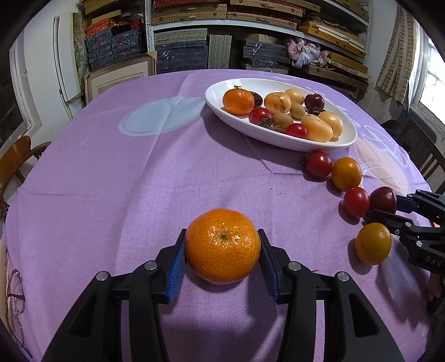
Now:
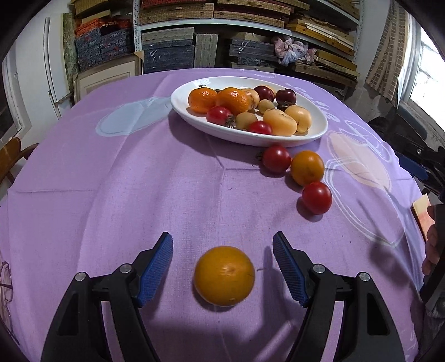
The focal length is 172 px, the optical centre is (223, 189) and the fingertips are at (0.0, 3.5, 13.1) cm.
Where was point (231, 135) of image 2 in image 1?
[277, 139]
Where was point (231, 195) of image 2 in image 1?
[282, 200]
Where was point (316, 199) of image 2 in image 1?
[357, 203]
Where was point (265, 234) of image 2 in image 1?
[316, 237]
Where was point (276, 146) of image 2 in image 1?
[319, 152]
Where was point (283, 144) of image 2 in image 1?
[324, 150]
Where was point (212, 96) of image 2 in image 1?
[248, 98]
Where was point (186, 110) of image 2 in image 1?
[222, 110]
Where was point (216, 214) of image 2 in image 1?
[270, 220]
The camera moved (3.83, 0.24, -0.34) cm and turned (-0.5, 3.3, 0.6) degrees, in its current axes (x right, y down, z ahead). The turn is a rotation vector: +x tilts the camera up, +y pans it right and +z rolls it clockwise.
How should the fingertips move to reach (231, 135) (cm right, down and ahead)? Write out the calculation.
In image 1: (277, 139)
Lens distortion: too large to triangulate
Estimated depth ≈ 17.0 cm
Right of the camera ≈ 0.8 cm
Down from the camera ≈ -5.6 cm
From the fingertips = (right, down, depth) - fingertips = (0.8, -5.6, 17.0) - (0.0, 3.5, 13.1) = (0.8, -9.1, 3.9) cm
Between the fingers? no
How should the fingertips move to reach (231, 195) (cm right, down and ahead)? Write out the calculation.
In image 1: (282, 200)
Lens distortion: too large to triangulate
Estimated depth ≈ 16.0 cm
Right of the camera = (x - centre x) × depth / focal length = (231 - 223) × 16.0 / 172 = 0.7 cm
Down from the camera = (y - centre y) × depth / focal length = (195 - 189) × 16.0 / 172 = 0.6 cm
From the fingertips = (right, down, depth) - fingertips = (0.7, 0.6, 16.0) - (0.0, 3.5, 13.1) = (0.7, -2.9, 2.9) cm
Between the fingers? no
